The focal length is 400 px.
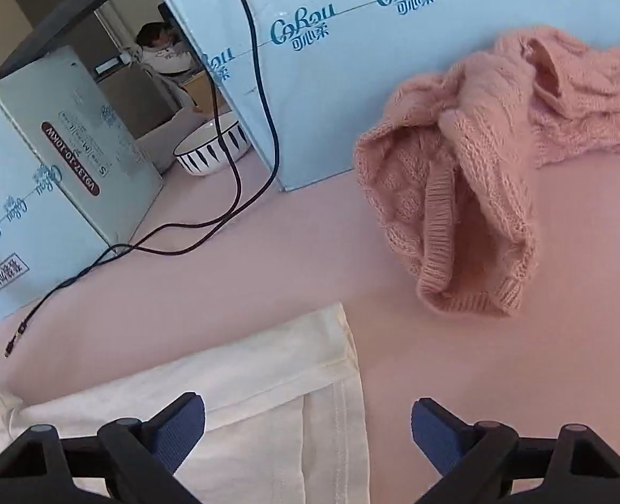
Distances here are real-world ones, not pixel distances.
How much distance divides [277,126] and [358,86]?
0.077 m

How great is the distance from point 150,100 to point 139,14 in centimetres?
93.3

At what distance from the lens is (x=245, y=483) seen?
0.173m

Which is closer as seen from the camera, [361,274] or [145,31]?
[361,274]

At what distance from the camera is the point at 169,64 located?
93.60 inches

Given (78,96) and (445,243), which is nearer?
(445,243)

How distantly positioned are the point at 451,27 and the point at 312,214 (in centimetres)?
19.5

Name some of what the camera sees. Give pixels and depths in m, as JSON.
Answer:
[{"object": "crumpled pink knit sweater", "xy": [511, 141], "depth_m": 0.159}, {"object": "striped bowl", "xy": [211, 143], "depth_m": 0.466}, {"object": "white shirt", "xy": [255, 403], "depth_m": 0.208}]

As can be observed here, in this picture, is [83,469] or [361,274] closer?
[83,469]

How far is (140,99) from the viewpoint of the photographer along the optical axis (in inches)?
129.94

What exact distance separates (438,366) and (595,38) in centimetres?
32.0

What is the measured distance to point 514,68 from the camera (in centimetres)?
18.1

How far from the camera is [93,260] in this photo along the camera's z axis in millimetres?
464

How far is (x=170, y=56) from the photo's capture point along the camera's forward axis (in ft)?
7.711

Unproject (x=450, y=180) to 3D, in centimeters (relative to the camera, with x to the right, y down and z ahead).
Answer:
(8.0, -4.3, 22.0)

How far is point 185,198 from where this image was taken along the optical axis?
0.493 m

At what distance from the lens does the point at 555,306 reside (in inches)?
6.90

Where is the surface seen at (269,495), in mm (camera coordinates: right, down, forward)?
(-19, 114, 164)
